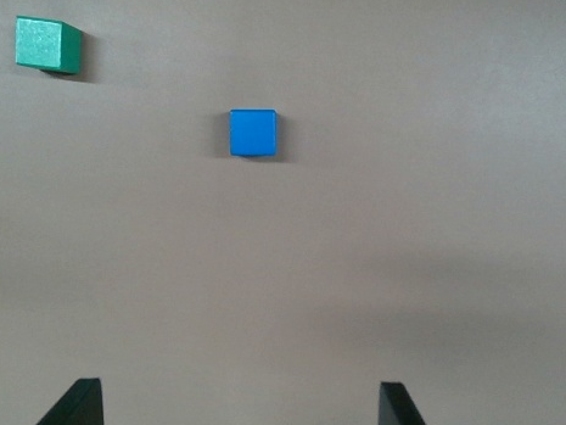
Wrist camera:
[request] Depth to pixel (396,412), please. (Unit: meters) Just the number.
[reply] 0.128
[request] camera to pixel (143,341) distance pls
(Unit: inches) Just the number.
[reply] 24.1
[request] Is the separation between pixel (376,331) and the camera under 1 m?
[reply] yes
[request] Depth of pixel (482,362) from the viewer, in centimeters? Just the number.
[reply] 62.5
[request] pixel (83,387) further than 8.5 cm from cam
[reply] yes
